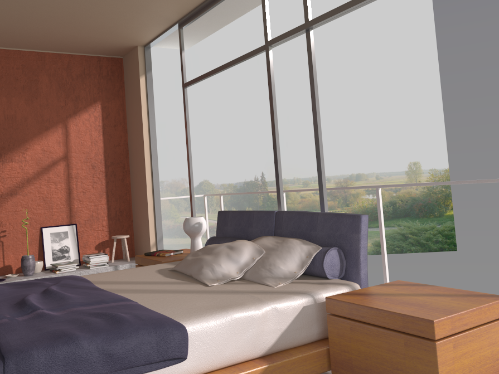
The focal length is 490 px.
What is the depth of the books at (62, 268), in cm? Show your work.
Opposite edges: (49, 268), (78, 267)
True size ≈ 36.6 cm
Size in the image = √((78 - 49)² + (268 - 267)²) = 29 px
Distance = focal length · true size / size in the image = 490 · 36.6 / 29 = 618.4 cm
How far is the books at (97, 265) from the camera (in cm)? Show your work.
Opposite edges: (84, 265), (108, 264)
True size ≈ 31.3 cm
Size in the image = √((108 - 84)² + (265 - 264)²) = 24 px
Distance = focal length · true size / size in the image = 490 · 31.3 / 24 = 639.0 cm
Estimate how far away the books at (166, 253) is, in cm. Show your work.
Opposite edges: (145, 253), (182, 253)
True size ≈ 36.0 cm
Size in the image = 182 - 145 = 37 px
Distance = focal length · true size / size in the image = 490 · 36.0 / 37 = 476.8 cm
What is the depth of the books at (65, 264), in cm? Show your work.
Opposite edges: (51, 265), (77, 262)
True size ≈ 32.0 cm
Size in the image = √((77 - 51)² + (265 - 262)²) = 26 px
Distance = focal length · true size / size in the image = 490 · 32.0 / 26 = 603.1 cm
